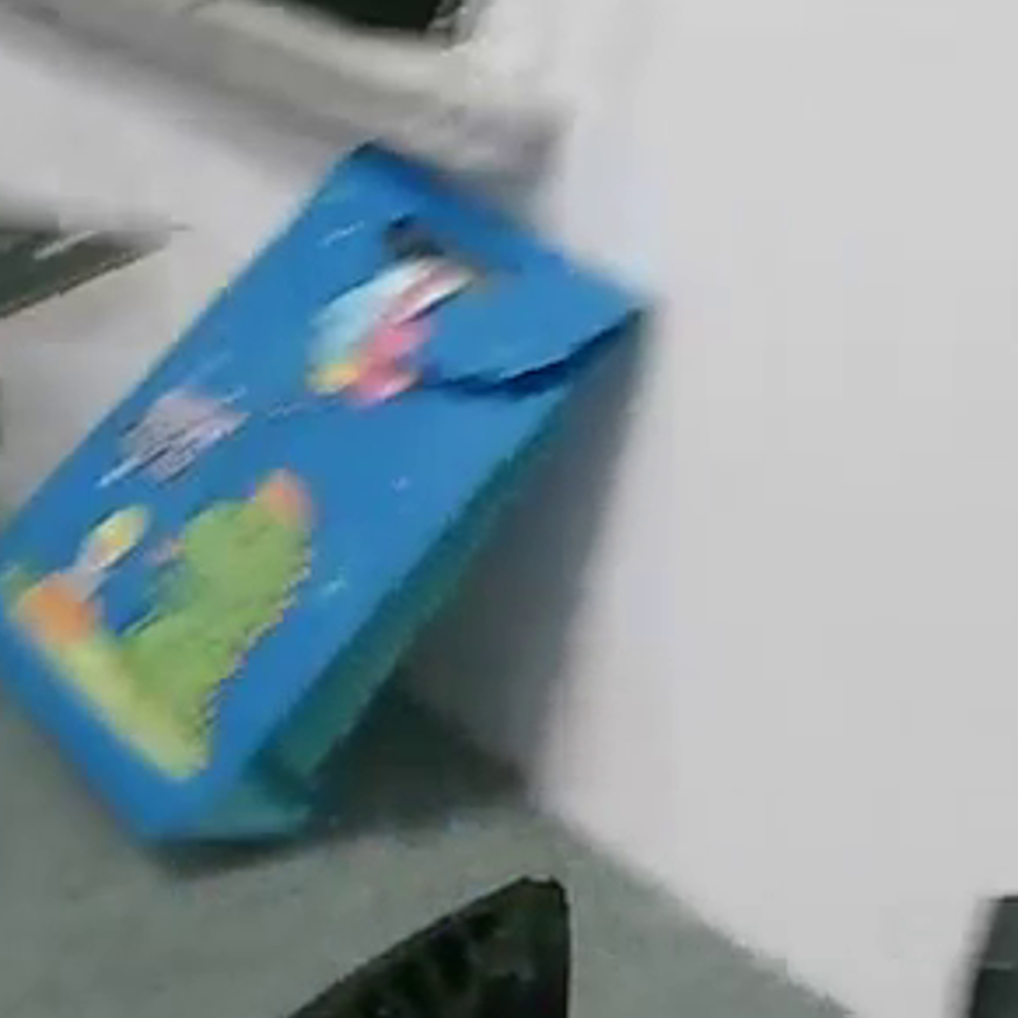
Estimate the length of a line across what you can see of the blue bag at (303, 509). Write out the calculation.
Real size ≈ 29.3 cm
Edge pixels: (76, 760), (544, 245)
Size in the image = √((544 - 76)² + (760 - 245)²) = 696 px
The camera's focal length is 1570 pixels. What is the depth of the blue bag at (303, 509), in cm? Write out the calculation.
Distance = focal length · real size / size in the image = 1570 · 29.3 / 696 = 66.1 cm
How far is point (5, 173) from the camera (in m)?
1.130
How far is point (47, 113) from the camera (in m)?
1.084
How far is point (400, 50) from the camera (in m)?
0.806
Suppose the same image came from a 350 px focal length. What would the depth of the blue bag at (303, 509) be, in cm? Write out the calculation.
Distance = focal length · real size / size in the image = 350 · 29.3 / 696 = 14.7 cm
